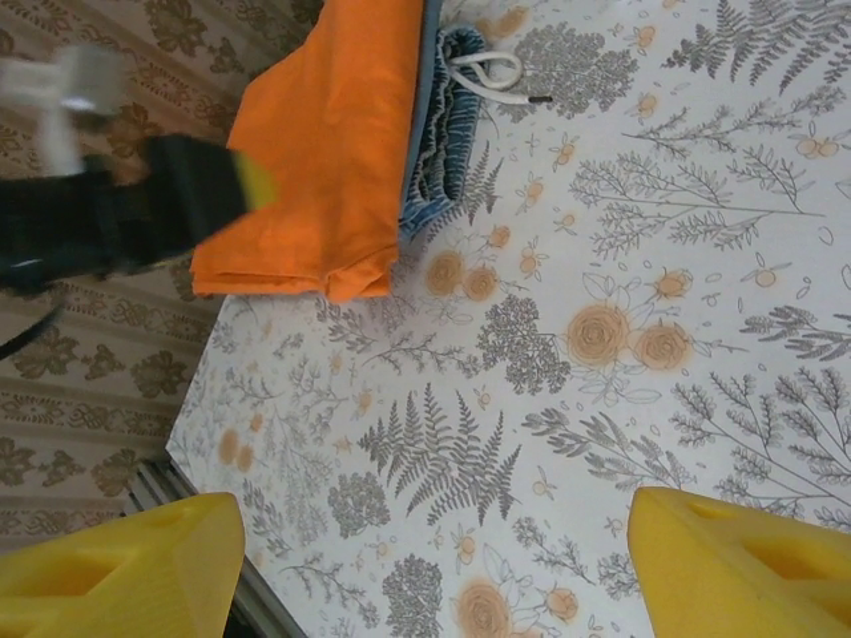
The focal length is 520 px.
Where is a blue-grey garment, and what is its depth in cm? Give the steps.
Position in the image: (447, 120)
Opposite edges: (432, 220), (457, 25)
Apparent size = √((457 - 432)² + (220 - 25)²) = 197 px
True size ≈ 17.0 cm
Depth = focal length × true size / apparent size = 520 × 17.0 / 197 = 44.9 cm
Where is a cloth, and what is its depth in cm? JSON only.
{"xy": [323, 118], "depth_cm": 46.4}
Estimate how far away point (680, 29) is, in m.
0.351
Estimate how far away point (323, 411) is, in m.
0.487
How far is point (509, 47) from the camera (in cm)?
45.6
